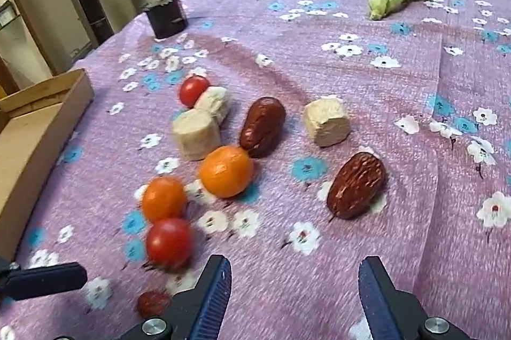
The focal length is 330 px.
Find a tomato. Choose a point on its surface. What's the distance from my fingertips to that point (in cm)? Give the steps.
Where the fingertips would meet: pixel (295, 269), depth ≈ 12.9 cm
Tomato: pixel (193, 86), depth ≈ 28.2 cm
Forward = object depth - fingertip depth = 28.2 - 12.9 = 15.3 cm
Right of the fingertips ≈ -9.1 cm
Down from the fingertips ≈ -12.0 cm
Total distance = √(forward² + right² + down²) = √(15.3² + (-9.1)² + (-12.0)²) = 21.5 cm
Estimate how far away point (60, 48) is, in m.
1.656
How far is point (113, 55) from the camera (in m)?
0.423
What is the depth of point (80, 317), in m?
0.174
